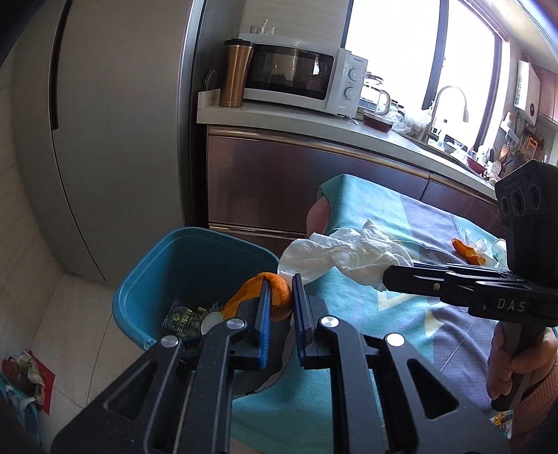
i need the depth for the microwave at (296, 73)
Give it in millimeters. The camera is 572 millimeters from the microwave at (296, 73).
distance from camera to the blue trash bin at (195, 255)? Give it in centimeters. Roughly 33.1 centimeters.
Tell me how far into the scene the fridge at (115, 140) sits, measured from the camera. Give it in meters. Estimated at 0.399 meters.
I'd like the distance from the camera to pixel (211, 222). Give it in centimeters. 69.6 centimeters or so.
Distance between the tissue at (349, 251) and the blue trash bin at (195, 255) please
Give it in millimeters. Just about 263 millimeters.
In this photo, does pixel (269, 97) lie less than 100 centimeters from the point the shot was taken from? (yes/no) yes
